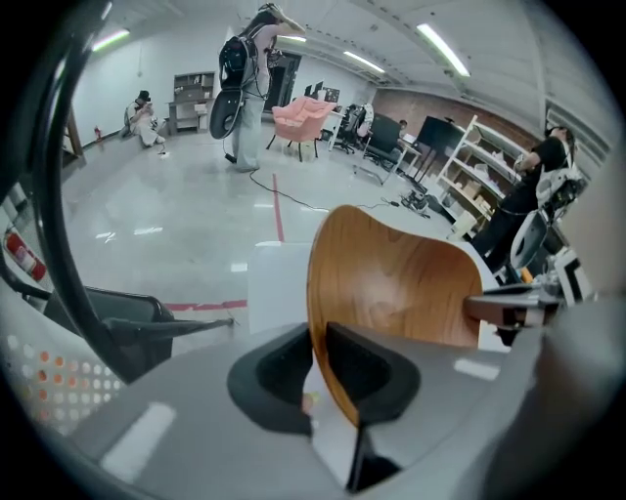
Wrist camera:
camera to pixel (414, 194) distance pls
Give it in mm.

1932 millimetres

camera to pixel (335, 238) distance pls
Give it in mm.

145 millimetres

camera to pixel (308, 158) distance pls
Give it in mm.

1908 millimetres

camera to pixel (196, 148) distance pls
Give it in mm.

1410 millimetres

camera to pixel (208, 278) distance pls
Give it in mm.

557 millimetres

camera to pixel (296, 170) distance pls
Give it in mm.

1514 millimetres

